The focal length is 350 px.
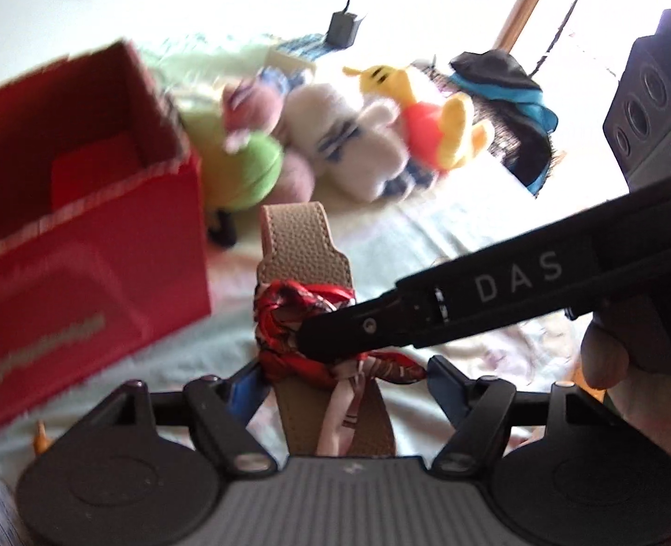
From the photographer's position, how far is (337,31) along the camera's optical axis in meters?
0.453

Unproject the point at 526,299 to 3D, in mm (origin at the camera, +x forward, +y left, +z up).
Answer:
(68, -42, -6)

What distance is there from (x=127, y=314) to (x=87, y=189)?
120 millimetres

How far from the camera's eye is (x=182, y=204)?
0.139 metres

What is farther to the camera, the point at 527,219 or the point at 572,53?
the point at 572,53

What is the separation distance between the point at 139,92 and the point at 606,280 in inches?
9.45

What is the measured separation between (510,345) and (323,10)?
780 millimetres

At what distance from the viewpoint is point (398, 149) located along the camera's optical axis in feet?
0.951

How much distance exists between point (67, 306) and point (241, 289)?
130 mm

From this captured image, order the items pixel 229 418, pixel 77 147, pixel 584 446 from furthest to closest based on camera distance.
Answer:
pixel 77 147
pixel 229 418
pixel 584 446

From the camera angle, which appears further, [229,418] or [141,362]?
[141,362]

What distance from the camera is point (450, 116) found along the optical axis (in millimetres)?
307

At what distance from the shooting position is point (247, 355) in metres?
0.217

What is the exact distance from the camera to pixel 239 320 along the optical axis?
229 millimetres

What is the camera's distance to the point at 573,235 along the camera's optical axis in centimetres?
6.0

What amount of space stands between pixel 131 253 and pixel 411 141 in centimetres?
30.2

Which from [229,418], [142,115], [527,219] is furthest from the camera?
[527,219]

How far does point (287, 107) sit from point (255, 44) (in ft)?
1.199

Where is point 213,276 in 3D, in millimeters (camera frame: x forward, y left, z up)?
(243, 89, -2)

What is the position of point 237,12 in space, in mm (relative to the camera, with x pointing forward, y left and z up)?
(529, 206, 517)

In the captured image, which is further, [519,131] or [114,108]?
[519,131]

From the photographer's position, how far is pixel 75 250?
0.111 m

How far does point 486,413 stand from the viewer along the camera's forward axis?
0.253 feet
